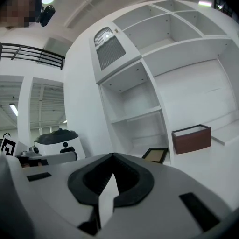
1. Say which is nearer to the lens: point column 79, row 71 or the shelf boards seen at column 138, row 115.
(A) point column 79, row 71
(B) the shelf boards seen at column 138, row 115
B
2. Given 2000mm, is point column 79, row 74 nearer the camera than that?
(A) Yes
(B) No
A
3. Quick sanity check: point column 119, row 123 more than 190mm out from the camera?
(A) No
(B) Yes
B
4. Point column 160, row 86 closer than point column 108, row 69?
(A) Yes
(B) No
B
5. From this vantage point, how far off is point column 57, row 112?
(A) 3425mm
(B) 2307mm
A
